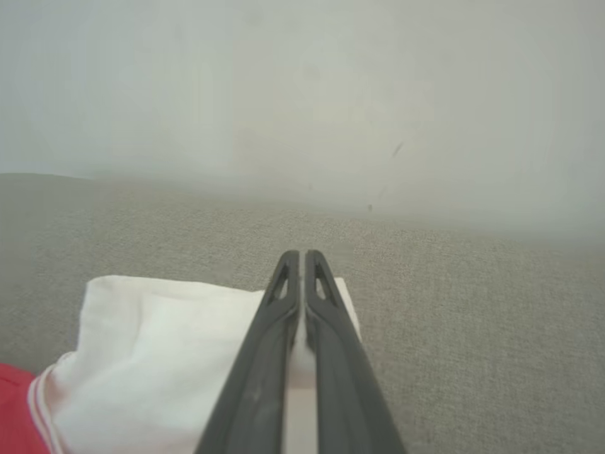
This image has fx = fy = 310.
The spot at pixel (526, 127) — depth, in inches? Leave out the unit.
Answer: 11
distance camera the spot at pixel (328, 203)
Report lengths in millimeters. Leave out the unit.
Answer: 447
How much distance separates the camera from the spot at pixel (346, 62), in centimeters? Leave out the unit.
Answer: 32
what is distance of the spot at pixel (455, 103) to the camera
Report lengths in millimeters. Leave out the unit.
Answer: 298
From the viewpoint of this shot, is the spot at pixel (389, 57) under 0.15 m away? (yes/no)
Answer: No.
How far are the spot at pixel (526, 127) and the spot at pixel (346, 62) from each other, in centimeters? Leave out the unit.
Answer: 19
